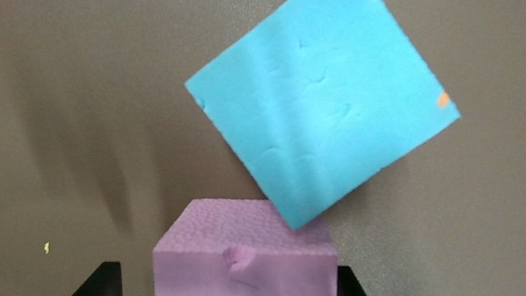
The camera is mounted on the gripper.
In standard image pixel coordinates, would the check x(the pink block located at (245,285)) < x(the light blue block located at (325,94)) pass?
yes
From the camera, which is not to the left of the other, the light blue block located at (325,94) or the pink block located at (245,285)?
the light blue block
